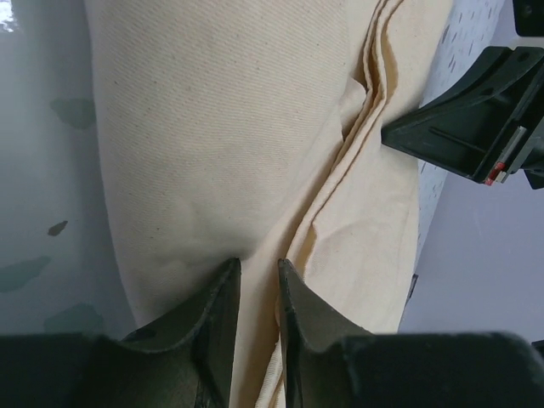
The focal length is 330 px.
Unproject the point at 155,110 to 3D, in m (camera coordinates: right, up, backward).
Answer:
(-0.031, 0.024, -0.082)

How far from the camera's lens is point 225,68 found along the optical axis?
3.40 inches

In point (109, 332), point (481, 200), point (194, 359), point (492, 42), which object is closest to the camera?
point (194, 359)

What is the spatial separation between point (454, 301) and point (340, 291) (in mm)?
761

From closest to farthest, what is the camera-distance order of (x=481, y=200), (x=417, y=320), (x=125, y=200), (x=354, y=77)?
(x=125, y=200) < (x=354, y=77) < (x=481, y=200) < (x=417, y=320)

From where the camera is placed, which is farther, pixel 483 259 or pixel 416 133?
pixel 483 259

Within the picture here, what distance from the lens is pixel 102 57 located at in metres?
0.075

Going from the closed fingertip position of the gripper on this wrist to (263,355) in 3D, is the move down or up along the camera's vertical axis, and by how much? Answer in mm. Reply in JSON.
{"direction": "down", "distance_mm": 51}

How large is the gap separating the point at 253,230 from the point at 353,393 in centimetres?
9.8

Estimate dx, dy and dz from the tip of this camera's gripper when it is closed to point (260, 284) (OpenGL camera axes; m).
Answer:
(0.000, -0.013, -0.013)

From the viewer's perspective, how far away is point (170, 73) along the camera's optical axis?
0.079 m

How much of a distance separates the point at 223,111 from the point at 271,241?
0.267ft

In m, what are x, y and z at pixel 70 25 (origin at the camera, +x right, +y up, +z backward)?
(-0.048, 0.042, -0.075)

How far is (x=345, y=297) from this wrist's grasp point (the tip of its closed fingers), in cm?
10.3

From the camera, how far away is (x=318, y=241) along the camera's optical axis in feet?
0.626

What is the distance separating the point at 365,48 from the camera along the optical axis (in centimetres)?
19.0

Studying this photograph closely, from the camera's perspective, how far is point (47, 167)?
8.1 centimetres

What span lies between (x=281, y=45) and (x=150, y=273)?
0.082m

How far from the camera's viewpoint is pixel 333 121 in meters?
0.175

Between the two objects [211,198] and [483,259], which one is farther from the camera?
[483,259]

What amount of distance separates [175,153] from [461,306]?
0.929 meters

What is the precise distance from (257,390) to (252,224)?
9.5 centimetres

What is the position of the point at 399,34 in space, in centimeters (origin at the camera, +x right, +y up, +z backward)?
(7.5, 10.6, -20.2)

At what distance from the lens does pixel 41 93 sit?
0.075m

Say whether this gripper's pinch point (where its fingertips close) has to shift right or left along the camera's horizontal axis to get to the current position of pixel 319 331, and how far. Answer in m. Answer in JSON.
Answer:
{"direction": "right", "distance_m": 0.017}

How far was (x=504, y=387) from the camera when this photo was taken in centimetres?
3.1

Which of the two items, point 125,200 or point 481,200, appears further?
point 481,200
